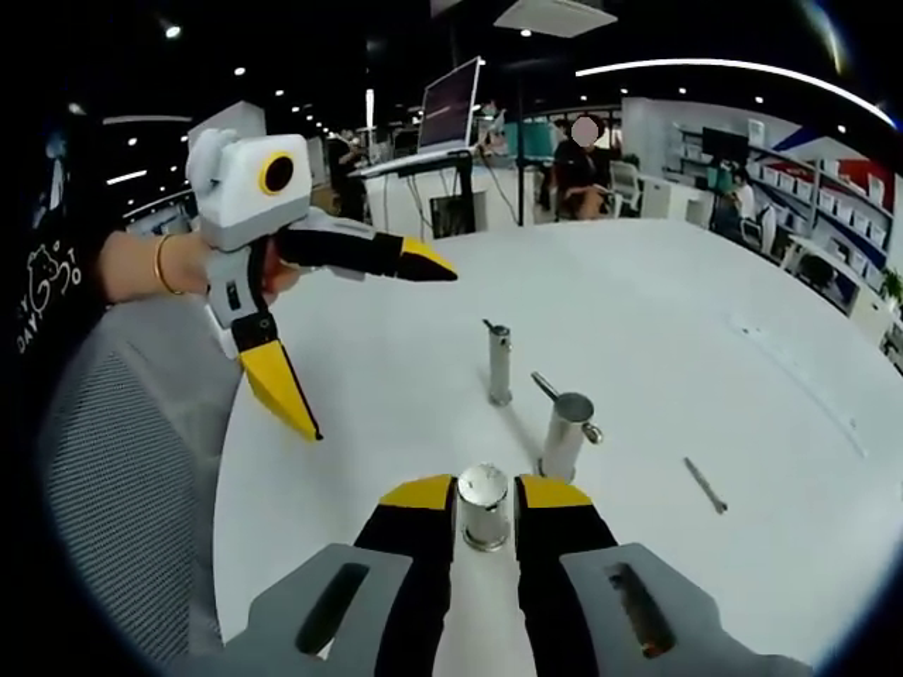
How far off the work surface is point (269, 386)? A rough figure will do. 4 in
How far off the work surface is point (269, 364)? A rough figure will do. 4 in
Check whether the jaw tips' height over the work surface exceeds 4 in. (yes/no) no
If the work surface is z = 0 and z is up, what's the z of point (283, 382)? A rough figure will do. 4 in
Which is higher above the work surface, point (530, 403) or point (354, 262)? point (354, 262)
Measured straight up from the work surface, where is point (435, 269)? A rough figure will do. 3 in
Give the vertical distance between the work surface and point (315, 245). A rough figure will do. 5 in
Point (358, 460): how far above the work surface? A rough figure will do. 0 in
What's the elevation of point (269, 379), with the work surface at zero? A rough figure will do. 4 in
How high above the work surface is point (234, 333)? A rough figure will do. 5 in
